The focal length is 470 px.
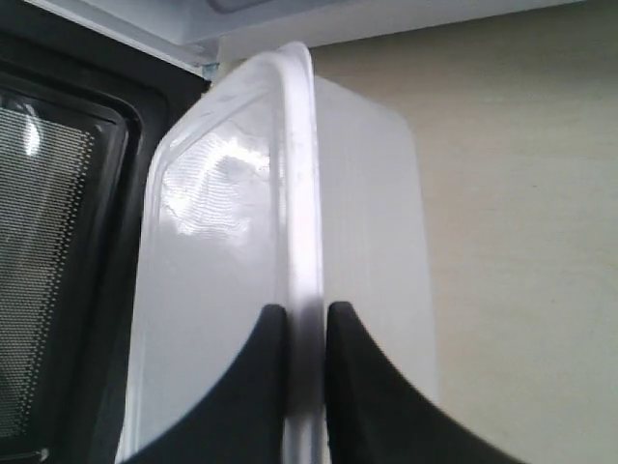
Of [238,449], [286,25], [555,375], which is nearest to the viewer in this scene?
[238,449]

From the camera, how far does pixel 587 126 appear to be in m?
0.179

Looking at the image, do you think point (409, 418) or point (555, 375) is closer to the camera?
point (409, 418)

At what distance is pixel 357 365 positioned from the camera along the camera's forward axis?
0.086 metres

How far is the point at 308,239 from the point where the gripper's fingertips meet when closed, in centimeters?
2.7

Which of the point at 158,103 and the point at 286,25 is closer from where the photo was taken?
the point at 286,25

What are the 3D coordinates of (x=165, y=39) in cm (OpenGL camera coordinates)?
(-9.8, 11.9, -33.1)

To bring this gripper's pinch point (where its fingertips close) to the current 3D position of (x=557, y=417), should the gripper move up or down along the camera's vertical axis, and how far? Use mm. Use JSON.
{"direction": "down", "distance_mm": 38}

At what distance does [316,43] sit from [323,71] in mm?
29

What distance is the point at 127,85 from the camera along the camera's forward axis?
1.088 feet

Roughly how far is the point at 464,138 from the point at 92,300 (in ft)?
0.911

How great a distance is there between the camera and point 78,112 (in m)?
0.323

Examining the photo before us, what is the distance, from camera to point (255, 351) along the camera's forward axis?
3.68 inches

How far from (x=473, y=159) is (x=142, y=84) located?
0.778 feet

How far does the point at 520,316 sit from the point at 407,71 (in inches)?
5.26

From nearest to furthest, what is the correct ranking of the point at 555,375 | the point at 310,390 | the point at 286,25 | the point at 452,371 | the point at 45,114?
the point at 310,390 → the point at 555,375 → the point at 452,371 → the point at 286,25 → the point at 45,114

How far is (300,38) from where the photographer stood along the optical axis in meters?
0.269

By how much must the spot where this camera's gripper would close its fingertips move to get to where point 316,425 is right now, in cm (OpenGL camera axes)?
(0.0, -1.2, 1.7)

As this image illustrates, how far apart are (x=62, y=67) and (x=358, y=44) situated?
18.7cm

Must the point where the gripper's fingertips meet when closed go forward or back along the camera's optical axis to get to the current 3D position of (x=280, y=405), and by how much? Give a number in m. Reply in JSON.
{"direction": "back", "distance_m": 0.046}

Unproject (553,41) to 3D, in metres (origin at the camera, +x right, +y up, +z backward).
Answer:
(0.100, 0.069, -0.195)

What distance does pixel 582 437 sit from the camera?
16.2 cm

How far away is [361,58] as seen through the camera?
0.902 feet

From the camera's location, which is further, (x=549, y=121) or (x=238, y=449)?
(x=549, y=121)

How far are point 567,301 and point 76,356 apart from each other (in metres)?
0.316

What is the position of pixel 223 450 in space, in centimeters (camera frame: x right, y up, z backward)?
(-1.1, -3.0, -6.1)

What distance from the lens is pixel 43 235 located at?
322 mm
